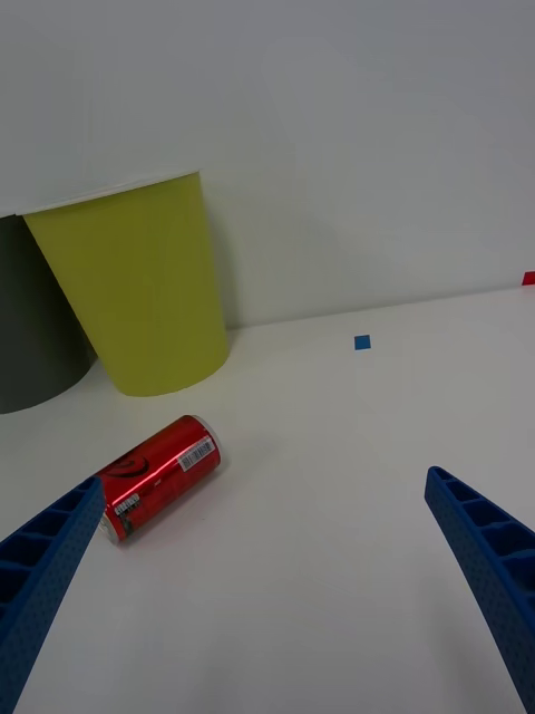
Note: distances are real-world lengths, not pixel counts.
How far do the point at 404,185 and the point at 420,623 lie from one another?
19.37 inches

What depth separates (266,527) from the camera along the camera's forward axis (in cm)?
31.1

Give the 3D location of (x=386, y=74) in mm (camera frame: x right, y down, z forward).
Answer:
(142, -328, 497)

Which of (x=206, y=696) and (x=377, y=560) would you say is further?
(x=377, y=560)

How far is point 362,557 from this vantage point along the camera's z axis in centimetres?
27.3

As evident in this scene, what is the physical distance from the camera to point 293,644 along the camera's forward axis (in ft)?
0.77

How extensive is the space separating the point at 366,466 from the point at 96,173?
20.11 inches

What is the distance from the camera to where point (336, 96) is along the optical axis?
0.51 m

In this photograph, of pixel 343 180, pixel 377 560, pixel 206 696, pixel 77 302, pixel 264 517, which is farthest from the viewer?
pixel 343 180

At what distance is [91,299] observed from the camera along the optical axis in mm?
460

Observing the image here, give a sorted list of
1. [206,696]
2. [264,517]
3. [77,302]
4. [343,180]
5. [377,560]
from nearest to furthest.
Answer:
[206,696] < [377,560] < [264,517] < [77,302] < [343,180]

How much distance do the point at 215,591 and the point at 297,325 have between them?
1.352 ft

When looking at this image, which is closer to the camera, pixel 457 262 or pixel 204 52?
pixel 204 52

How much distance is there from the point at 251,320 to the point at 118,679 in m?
0.49

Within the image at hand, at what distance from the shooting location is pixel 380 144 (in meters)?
0.53

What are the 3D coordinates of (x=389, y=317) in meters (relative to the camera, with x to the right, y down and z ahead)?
(0.169, -0.057, 0.587)

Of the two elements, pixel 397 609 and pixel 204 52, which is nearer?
pixel 397 609

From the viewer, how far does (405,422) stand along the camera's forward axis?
15.16 inches

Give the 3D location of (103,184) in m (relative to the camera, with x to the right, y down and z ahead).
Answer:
(-0.217, -0.238, 0.590)

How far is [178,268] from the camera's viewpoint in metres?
0.46

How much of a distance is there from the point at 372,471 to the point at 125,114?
51.6cm

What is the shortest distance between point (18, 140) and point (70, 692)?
624mm

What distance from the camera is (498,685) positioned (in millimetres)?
200
